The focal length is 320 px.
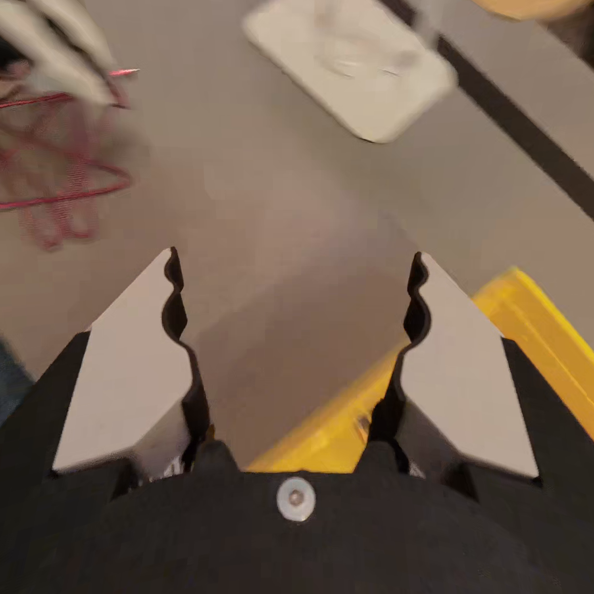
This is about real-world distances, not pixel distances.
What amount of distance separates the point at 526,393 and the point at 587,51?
1.960 metres

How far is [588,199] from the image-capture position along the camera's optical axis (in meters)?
0.386

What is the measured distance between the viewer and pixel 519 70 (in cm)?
41.3

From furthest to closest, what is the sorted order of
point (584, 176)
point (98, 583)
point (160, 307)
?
point (584, 176)
point (160, 307)
point (98, 583)

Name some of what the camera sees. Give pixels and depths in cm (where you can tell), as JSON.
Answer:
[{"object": "yellow bin", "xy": [556, 352], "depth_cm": 25.8}, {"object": "cable", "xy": [37, 183]}]

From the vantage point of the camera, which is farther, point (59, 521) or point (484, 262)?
point (484, 262)

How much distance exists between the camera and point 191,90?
1.161ft

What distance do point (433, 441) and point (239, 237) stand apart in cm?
29.3

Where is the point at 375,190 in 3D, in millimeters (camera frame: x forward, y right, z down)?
(357, 90, -123)

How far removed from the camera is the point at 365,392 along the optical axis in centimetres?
22.4

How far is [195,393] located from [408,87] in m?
0.450

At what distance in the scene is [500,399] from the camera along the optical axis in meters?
0.071

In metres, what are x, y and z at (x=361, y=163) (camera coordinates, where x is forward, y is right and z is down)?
(0.362, 0.075, -0.157)

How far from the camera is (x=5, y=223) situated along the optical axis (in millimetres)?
305

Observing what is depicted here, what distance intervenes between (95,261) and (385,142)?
1.122 ft

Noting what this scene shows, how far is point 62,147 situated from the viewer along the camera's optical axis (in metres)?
0.325

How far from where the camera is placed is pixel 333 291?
0.331 metres

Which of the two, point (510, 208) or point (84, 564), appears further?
point (510, 208)
